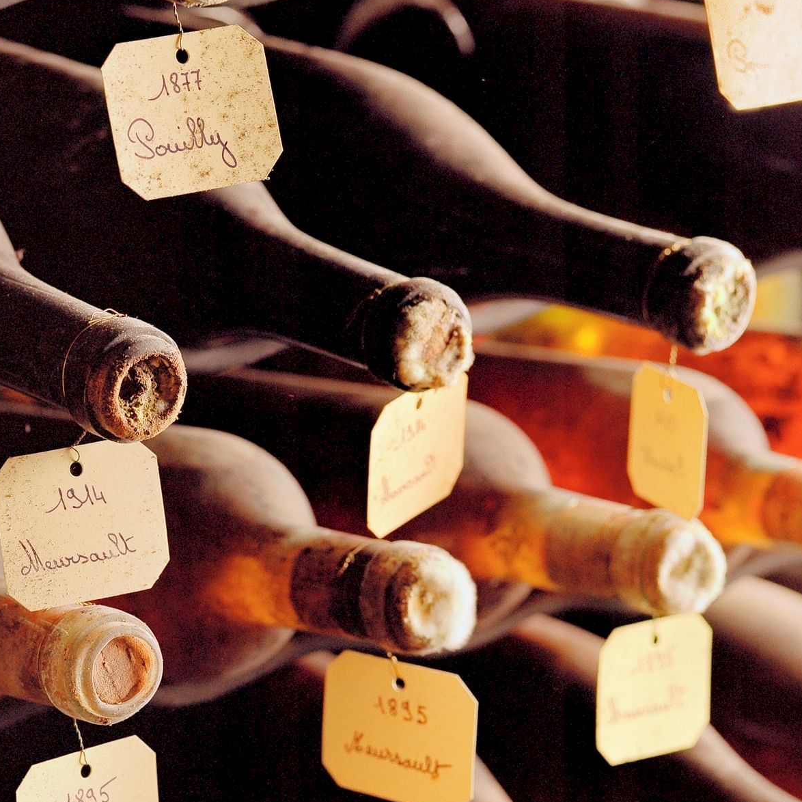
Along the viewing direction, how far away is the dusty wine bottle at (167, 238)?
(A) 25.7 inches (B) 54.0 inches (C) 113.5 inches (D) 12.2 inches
(A)
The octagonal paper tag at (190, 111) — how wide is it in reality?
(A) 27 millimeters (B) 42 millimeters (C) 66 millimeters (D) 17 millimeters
(B)
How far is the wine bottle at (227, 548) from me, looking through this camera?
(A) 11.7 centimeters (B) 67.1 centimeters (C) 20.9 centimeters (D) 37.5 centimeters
(B)
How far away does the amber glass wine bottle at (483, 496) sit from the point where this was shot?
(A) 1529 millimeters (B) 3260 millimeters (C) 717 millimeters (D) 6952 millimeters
(C)
